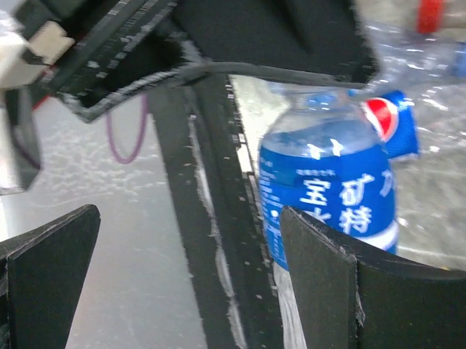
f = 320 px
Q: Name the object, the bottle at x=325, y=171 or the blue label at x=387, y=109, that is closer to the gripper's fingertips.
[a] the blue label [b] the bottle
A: b
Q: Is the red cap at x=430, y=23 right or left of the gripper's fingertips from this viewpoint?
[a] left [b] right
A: b
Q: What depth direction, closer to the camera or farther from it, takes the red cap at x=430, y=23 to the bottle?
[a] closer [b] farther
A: a
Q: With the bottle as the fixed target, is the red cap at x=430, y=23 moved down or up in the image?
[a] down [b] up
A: a
